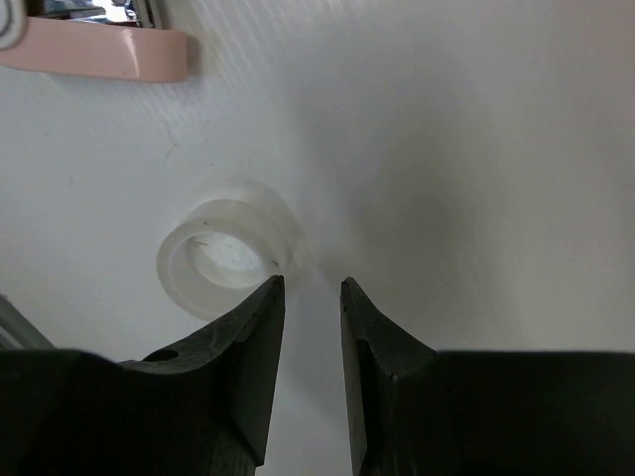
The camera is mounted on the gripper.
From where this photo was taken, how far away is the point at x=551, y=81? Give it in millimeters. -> 133 mm
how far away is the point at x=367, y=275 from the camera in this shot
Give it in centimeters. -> 17.3 cm
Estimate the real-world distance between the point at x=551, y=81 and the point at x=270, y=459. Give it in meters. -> 0.245 m
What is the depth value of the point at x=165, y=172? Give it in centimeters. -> 15.6 cm
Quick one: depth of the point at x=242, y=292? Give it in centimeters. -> 18.1 cm
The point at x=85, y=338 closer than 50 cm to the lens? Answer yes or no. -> Yes
